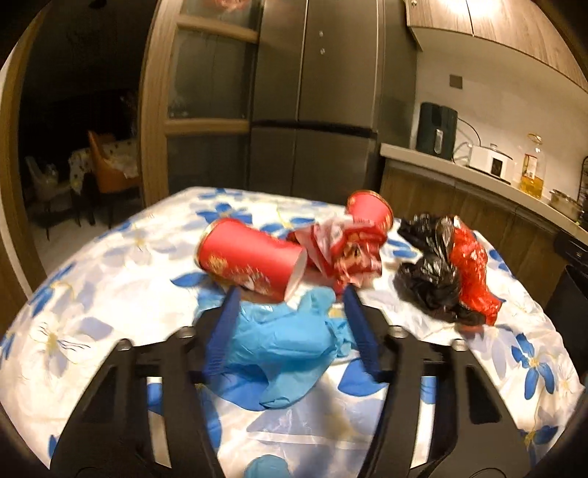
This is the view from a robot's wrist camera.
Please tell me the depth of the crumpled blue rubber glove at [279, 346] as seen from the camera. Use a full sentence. The crumpled blue rubber glove at [279, 346] has a depth from the camera of 11.0 cm.
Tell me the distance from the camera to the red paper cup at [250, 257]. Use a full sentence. From the viewpoint of this photo, the red paper cup at [250, 257] is 17.8 cm away.
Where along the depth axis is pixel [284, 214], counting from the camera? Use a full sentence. From where the picture was taken, pixel [284, 214] is about 38.7 cm away.
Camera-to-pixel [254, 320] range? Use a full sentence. Pixel [254, 320] appears at a camera distance of 11.9 cm.
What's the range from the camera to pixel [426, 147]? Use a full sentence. Pixel [426, 147] appears at a camera distance of 91.5 cm.
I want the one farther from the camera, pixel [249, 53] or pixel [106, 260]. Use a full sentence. Between pixel [249, 53] and pixel [106, 260], the one lying at greater depth is pixel [249, 53].
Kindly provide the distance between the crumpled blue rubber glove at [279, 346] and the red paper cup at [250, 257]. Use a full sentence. The Euclidean distance from the crumpled blue rubber glove at [279, 346] to the red paper cup at [250, 257] measures 8.4 cm.
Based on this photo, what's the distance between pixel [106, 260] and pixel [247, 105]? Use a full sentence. Measured in 3D, the distance from pixel [106, 260] to pixel [247, 105] is 119.3 cm.
